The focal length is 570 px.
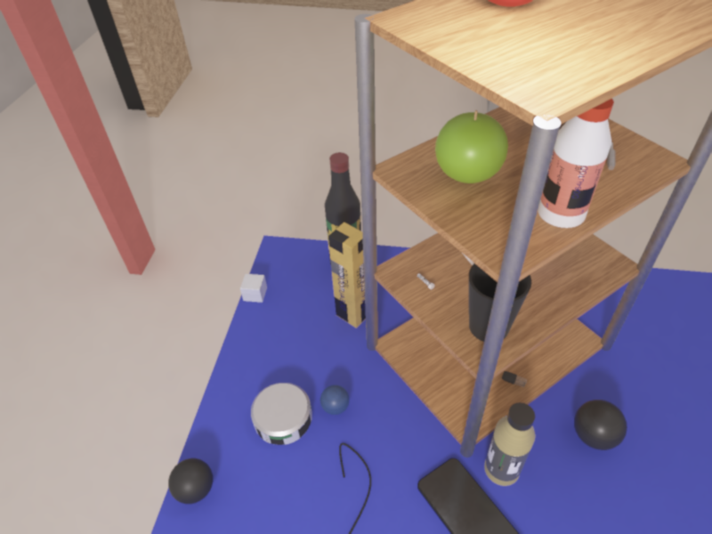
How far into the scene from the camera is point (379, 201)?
2.35 metres

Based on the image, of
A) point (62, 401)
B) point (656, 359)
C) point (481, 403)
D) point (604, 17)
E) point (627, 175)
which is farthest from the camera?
point (62, 401)

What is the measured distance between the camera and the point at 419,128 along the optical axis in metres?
2.70

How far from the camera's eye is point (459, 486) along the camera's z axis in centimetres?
74.5

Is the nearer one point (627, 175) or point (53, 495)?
point (627, 175)

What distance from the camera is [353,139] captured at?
104.57 inches

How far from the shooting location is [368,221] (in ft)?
2.29

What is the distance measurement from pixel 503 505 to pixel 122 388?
1398mm

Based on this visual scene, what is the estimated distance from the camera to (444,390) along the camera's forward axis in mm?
842

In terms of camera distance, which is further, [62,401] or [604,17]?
[62,401]

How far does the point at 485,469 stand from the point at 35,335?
1727 millimetres

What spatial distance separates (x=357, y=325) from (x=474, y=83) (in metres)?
0.55

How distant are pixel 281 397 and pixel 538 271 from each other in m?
0.40

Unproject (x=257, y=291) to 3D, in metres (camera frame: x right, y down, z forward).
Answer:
(-0.167, 0.042, 0.960)

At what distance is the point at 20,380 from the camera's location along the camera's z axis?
1812mm

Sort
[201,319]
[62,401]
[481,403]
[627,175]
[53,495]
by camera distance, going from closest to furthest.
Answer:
[627,175] → [481,403] → [53,495] → [62,401] → [201,319]

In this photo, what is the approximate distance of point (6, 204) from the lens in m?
2.42

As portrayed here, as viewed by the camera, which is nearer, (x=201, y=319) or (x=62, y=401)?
(x=62, y=401)

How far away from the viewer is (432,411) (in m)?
0.82

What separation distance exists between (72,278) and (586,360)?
74.02 inches

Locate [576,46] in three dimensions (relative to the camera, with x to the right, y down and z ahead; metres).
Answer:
(0.184, -0.184, 0.473)

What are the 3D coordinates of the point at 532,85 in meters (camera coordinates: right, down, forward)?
(0.135, -0.139, 0.433)

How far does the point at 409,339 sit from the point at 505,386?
16.2 cm
